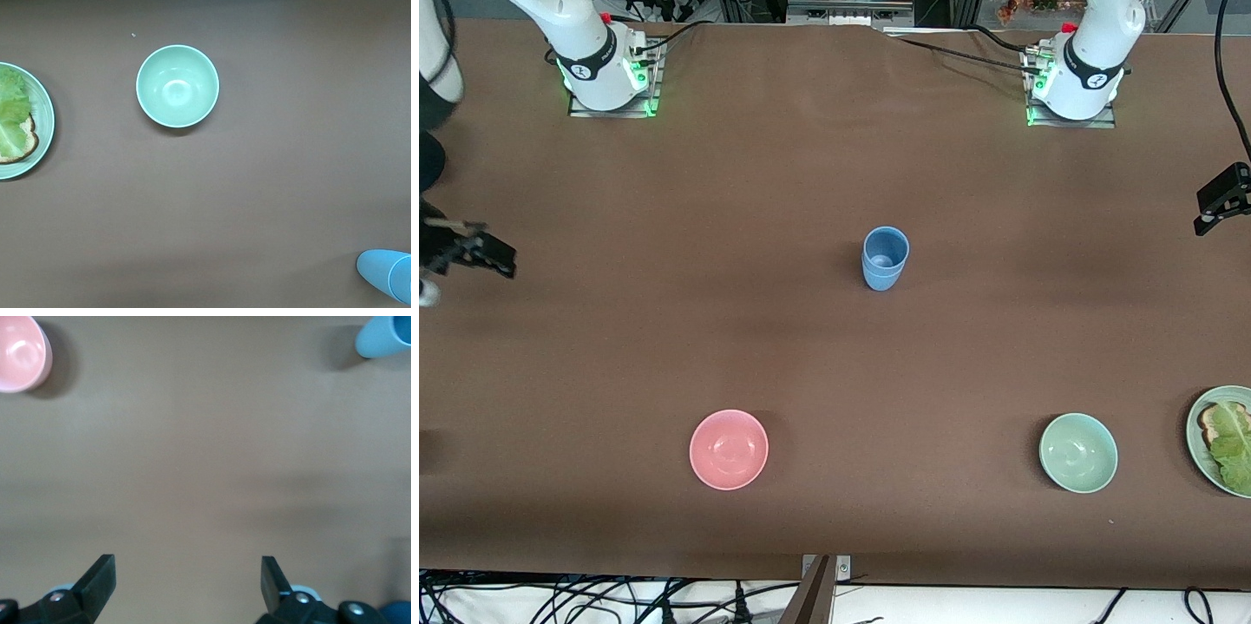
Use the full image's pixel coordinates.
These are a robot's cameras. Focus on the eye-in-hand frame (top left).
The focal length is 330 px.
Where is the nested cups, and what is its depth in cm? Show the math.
Position in the image: (401, 279)
Edge pixels: (394, 298), (404, 252)
Size in pixels = √((404 − 394)² + (298 − 252)²) = 47 px
Physical size ≈ 7.2 cm
Depth = focal length × physical size ÷ size in pixels = 330 × 7.2 ÷ 47 = 50.6 cm
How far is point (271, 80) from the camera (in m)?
0.592
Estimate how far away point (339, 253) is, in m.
0.603
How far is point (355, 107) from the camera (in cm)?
59.8
